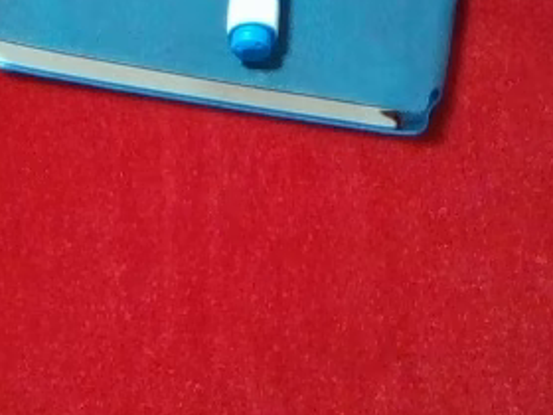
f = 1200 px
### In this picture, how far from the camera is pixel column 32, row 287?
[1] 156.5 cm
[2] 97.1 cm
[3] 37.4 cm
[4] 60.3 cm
[3] 37.4 cm

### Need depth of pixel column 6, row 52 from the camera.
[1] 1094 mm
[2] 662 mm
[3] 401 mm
[3] 401 mm

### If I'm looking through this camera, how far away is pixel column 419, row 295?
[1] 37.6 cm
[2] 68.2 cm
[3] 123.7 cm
[1] 37.6 cm

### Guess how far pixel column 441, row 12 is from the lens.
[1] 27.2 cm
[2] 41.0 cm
[2] 41.0 cm

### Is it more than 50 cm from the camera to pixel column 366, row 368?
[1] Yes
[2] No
[2] No

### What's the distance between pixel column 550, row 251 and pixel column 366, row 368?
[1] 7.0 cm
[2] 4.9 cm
[1] 7.0 cm

